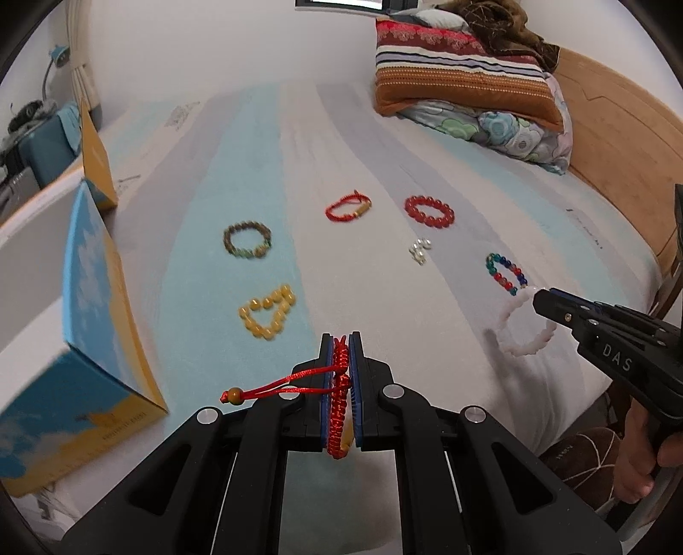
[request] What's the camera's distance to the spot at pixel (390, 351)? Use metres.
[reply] 0.21 metres
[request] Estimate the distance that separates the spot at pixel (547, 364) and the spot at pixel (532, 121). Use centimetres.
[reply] 81 centimetres
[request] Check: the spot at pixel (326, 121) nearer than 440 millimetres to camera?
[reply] no
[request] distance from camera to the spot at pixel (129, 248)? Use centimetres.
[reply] 26 centimetres
